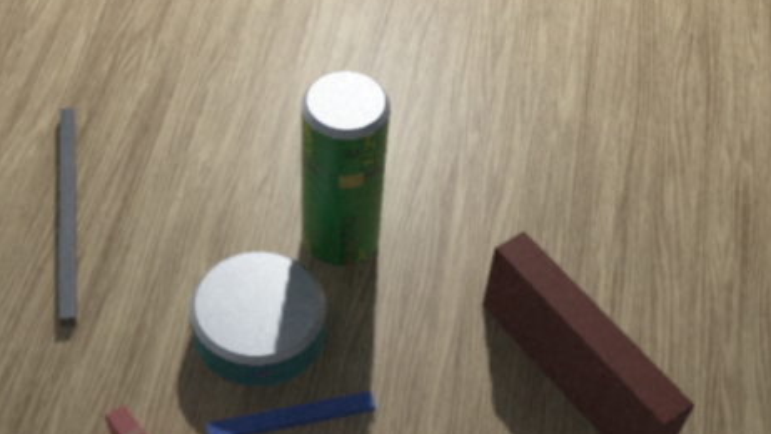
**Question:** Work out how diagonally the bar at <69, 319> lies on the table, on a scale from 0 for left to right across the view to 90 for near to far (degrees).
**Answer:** 81°

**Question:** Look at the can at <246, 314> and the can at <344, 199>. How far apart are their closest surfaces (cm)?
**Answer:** 2.4 cm

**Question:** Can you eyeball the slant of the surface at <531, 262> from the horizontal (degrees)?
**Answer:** 0°

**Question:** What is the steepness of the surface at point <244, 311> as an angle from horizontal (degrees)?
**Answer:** 0°

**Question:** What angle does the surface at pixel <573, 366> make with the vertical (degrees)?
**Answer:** 0°

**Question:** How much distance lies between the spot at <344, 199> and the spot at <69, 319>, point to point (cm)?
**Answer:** 19.2 cm

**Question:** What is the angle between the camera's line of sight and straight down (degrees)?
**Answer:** 39°

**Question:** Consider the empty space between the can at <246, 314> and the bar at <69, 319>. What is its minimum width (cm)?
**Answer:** 7.5 cm

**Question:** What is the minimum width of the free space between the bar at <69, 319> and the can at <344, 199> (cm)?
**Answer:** 15.1 cm

